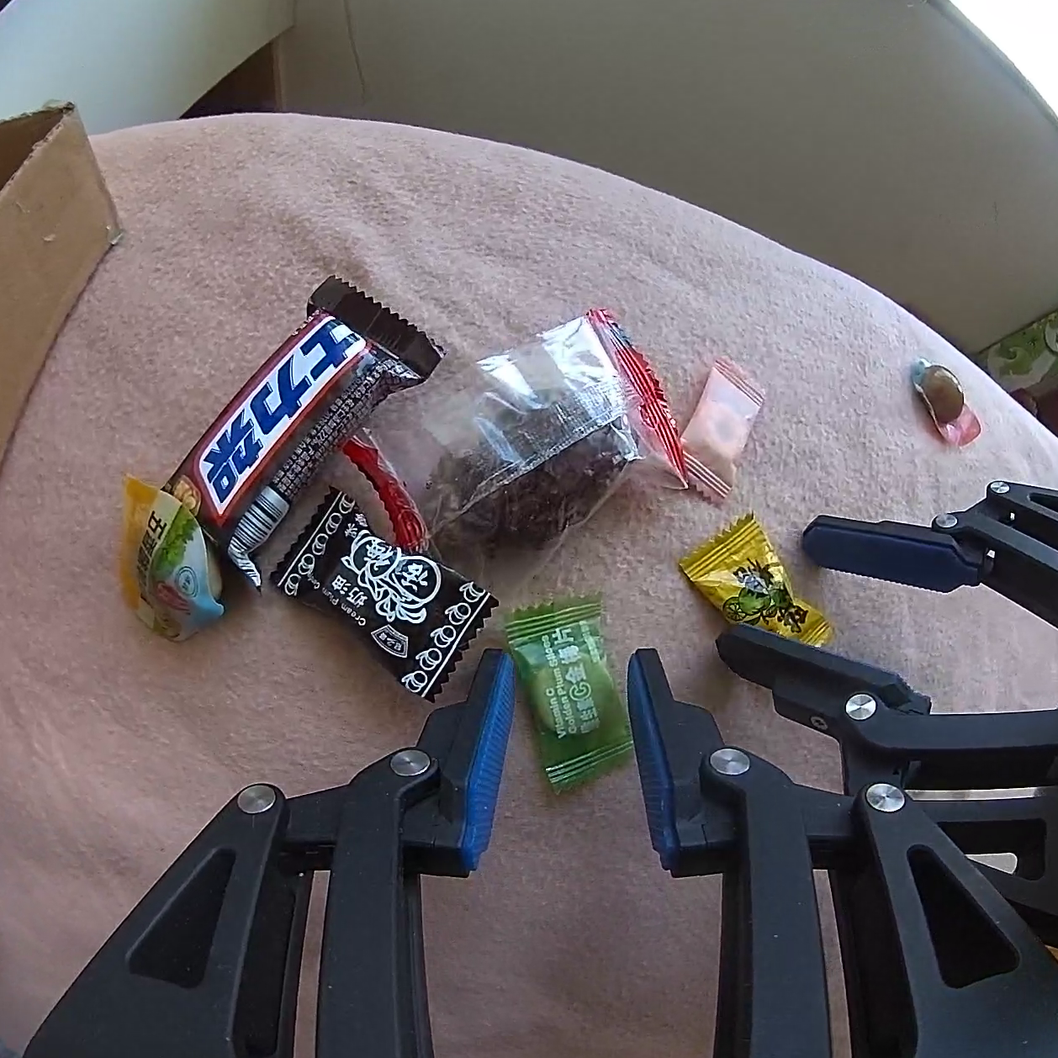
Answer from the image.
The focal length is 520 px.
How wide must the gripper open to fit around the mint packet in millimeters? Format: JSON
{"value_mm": 22}
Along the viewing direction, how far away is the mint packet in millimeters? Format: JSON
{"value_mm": 124}
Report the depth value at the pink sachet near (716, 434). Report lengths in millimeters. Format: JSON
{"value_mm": 150}
